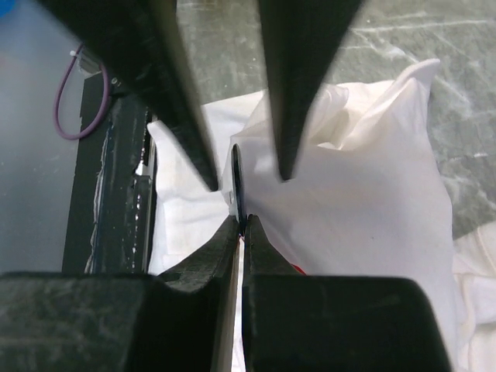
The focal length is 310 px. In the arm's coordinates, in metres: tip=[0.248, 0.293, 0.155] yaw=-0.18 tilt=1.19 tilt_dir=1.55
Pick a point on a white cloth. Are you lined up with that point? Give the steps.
White cloth: at (364, 209)
Where the gripper would land if lowered straight down: (307, 245)
Error right in the picture ≈ 0.055 m
Error up in the picture ≈ 0.008 m
Picture right, in the arm's axes = (cos(yaw), sin(yaw)) = (cos(-0.18), sin(-0.18)) = (0.984, -0.179)
Picture up, in the arm's axes = (-sin(yaw), cos(yaw)) = (0.179, 0.984)
Move = error right * picture right + error up * picture up = 0.055 * (0.984, -0.179) + 0.008 * (0.179, 0.984) = (0.056, -0.002) m
New position = tip + move = (0.248, 0.293) + (0.056, -0.002) = (0.304, 0.291) m
Distance to move = sqrt(0.056^2 + (-0.002)^2) = 0.056 m
Lined up (within 0.02 m)? 0.056 >= 0.02, so no
